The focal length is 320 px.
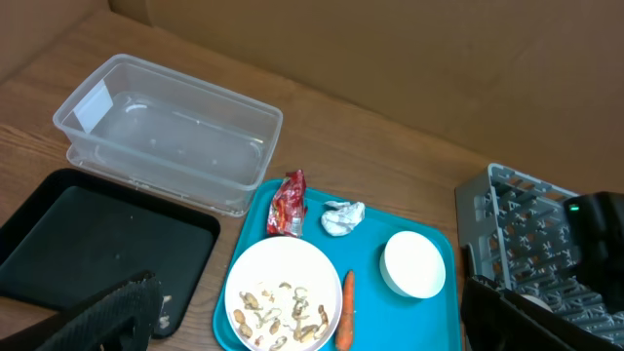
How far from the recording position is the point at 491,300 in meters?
0.081

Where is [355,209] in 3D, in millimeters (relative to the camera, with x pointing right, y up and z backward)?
(75, -58, -568)

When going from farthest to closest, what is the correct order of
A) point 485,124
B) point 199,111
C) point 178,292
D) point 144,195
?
point 485,124, point 199,111, point 144,195, point 178,292

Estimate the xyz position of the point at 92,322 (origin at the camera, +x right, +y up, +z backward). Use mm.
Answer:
(-47, -31, -67)

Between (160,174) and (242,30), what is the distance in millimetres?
405

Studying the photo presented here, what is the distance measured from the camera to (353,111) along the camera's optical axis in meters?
0.798

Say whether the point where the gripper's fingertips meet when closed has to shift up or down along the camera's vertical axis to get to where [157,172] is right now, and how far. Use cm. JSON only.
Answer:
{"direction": "up", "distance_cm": 4.1}

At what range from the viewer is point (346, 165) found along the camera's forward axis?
2.292ft

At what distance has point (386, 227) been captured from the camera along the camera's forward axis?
0.636m

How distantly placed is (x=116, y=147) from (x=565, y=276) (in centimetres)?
83.9

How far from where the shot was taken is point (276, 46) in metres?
0.734

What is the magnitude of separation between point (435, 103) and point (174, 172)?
1.973ft

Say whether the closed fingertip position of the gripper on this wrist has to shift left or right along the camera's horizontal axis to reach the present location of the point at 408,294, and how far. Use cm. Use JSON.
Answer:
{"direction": "right", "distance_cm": 15.9}

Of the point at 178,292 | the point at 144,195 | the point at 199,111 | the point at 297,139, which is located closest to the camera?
the point at 178,292

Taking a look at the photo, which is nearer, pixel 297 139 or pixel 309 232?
pixel 309 232

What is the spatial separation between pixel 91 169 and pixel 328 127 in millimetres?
472

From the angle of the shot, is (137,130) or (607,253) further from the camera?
(137,130)

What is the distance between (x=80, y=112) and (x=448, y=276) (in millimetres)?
704

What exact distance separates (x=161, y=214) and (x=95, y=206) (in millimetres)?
99

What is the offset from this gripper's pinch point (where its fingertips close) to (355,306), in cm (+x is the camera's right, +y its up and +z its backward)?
(7.2, -18.5, -43.7)

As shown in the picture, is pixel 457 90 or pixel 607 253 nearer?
pixel 607 253

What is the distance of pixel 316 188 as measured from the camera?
0.642 metres

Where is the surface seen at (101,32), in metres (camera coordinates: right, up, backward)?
(-0.471, 0.321, -0.698)

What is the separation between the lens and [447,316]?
0.571m

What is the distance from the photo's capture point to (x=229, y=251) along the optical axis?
524 mm

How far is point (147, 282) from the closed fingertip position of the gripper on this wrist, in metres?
0.046

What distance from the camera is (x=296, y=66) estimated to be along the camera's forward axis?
76.4cm
